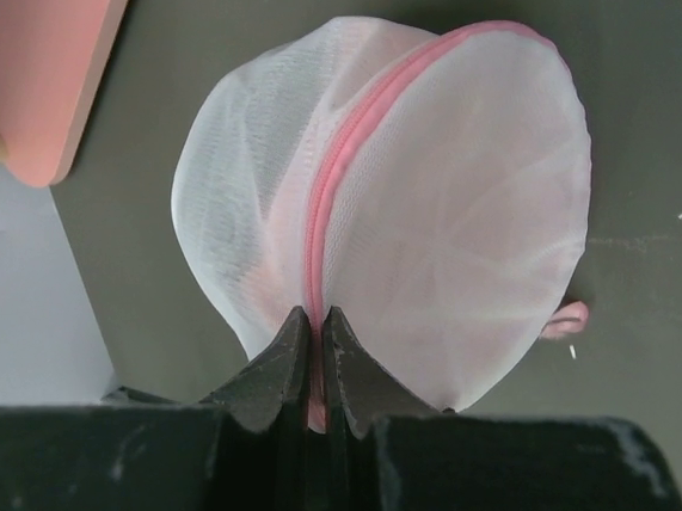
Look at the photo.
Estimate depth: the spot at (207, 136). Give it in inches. 8 inches.
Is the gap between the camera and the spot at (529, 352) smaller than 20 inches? Yes.
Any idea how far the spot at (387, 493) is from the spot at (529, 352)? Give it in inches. 11 inches.
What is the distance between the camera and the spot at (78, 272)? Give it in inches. 23 inches.
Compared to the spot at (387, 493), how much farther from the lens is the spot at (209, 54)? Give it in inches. 12 inches.
